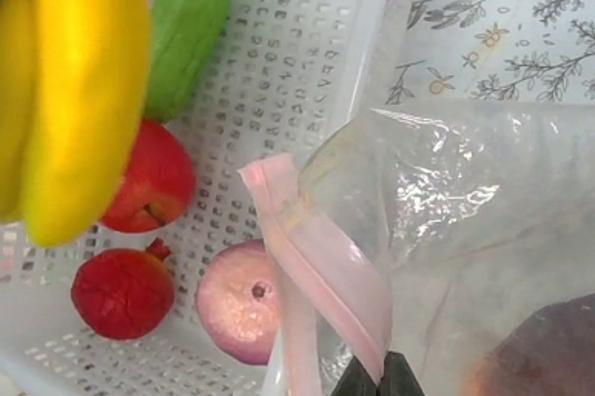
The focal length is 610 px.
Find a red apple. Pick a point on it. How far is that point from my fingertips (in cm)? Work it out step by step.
Where the fingertips would meet: at (380, 365), depth ~ 14.9 cm
Red apple: at (157, 188), depth ~ 40.2 cm
Ahead = object depth - fingertip depth = 40.2 - 14.9 = 25.3 cm
Right of the fingertips ~ -15.1 cm
Down from the fingertips ~ -8.5 cm
Straight-line distance = sqrt(ahead**2 + right**2 + down**2) = sqrt(25.3**2 + (-15.1)**2 + (-8.5)**2) = 30.7 cm
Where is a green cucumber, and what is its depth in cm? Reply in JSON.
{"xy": [191, 2], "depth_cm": 38.9}
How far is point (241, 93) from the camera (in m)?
0.426
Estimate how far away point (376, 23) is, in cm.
27.1
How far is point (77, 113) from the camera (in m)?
0.219
